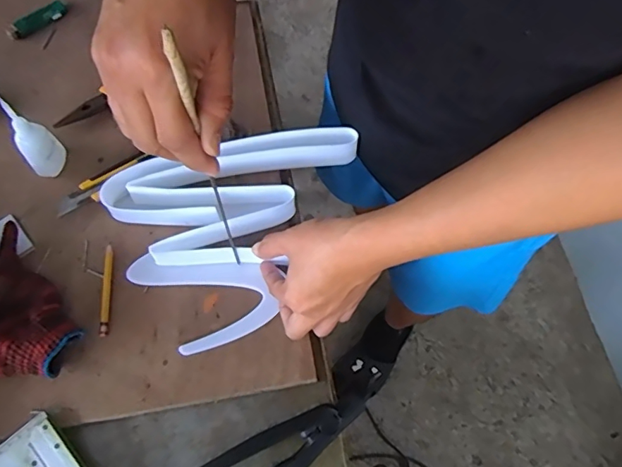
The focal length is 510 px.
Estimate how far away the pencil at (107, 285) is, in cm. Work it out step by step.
Edge pixels: (110, 244), (102, 337)
Actual size parallel to the image plane ≈ 9.6 cm
Size in pixels = sqrt((110 - 102)^2 + (337 - 244)^2) = 93 px
Depth = focal length * actual size / size in pixels = 510 * 9.6 / 93 = 52.6 cm
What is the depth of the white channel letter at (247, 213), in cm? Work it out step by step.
Edge pixels: (109, 213), (356, 131)
Actual size parallel to the image plane ≈ 27.7 cm
Size in pixels = sqrt((356 - 109)^2 + (213 - 131)^2) = 260 px
Depth = focal length * actual size / size in pixels = 510 * 27.7 / 260 = 54.3 cm
